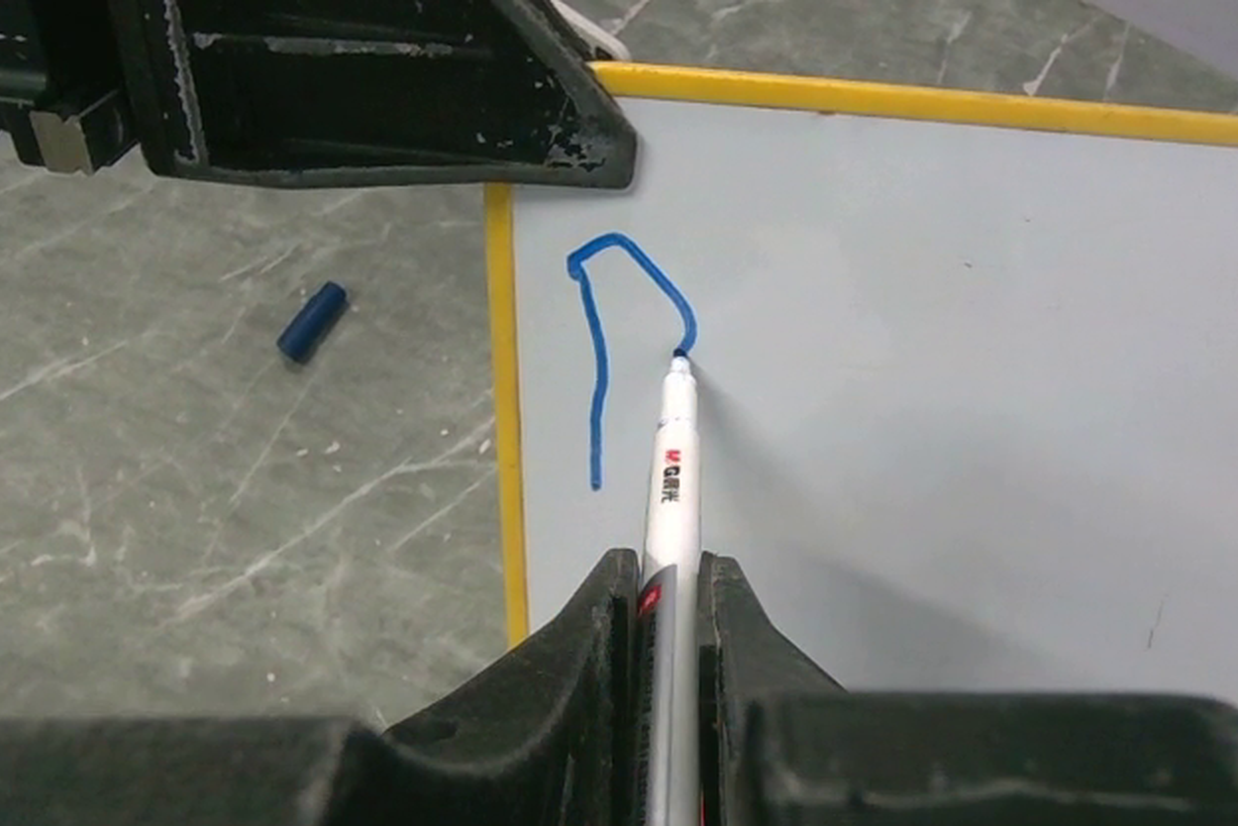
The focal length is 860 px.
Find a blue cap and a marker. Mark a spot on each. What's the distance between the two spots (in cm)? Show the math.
Blue cap: pixel (313, 321), depth ≈ 40.3 cm
Marker: pixel (670, 498), depth ≈ 15.8 cm
Offset in the image plane ≈ 19.4 cm
Depth offset = 40.3 − 15.8 = 24.5 cm
Straight-line distance = √(offset in the image plane² + depth offset²) = √(19.4² + 24.5²) = 31.3 cm
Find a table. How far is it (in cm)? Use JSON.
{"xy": [52, 498], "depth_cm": 36.9}
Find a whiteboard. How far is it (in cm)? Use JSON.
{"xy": [1084, 395], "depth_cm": 22.0}
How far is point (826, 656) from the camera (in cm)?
26.2
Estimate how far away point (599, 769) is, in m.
0.10
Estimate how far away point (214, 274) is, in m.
0.41
